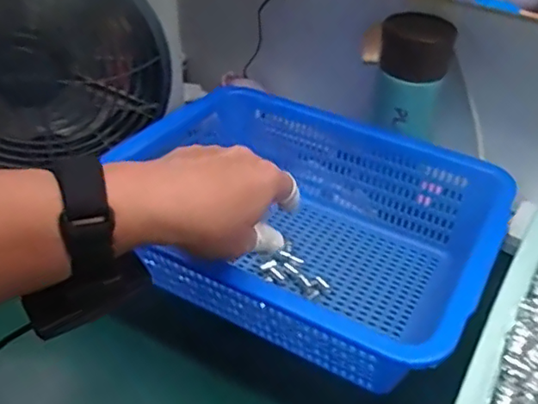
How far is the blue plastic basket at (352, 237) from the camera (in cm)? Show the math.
Edges: (105, 154), (478, 302)
Real span: about 39.3 cm
Span in pixels = sqrt((478 - 105)^2 + (302 - 154)^2) = 401 px
Focal length: about 550 px
Depth = focal length * real span / span in pixels = 550 * 39.3 / 401 = 53.9 cm
